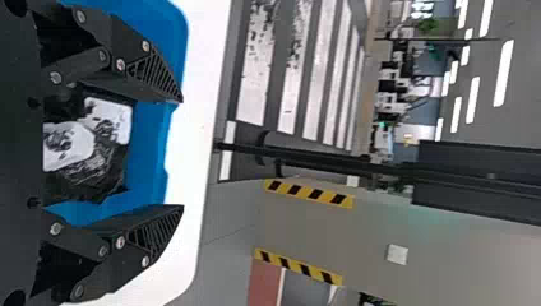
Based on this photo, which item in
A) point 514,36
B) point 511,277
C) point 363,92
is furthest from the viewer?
point 363,92

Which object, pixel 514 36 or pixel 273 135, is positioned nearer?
pixel 273 135

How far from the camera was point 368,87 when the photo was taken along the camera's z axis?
6852 mm

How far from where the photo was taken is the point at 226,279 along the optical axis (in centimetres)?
214.6

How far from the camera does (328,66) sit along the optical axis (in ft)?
12.586

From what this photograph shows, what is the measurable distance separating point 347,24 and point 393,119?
596.8 centimetres

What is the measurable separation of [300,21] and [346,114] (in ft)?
9.571

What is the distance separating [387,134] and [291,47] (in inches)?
279.54

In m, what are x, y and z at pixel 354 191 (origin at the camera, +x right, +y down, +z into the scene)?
(0.715, 0.363, 2.500)

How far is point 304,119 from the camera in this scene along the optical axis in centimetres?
322.7

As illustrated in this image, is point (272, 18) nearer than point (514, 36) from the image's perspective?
Yes

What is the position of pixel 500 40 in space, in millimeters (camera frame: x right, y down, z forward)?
(4731, -2341, 5757)

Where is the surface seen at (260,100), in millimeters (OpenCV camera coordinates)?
(-112, -417, 2240)

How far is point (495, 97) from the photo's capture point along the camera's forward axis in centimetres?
543.2

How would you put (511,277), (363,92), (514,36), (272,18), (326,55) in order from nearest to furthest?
1. (511,277)
2. (272,18)
3. (326,55)
4. (514,36)
5. (363,92)

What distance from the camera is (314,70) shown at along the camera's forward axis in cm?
333.5

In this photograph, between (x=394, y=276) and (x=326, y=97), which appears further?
(x=326, y=97)

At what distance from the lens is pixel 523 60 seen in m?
4.518

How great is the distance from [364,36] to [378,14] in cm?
84.8

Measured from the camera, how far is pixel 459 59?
6139 mm

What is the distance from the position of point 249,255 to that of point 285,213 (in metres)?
0.511

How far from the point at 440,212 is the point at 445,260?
0.326 meters

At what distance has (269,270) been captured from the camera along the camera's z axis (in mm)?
2475
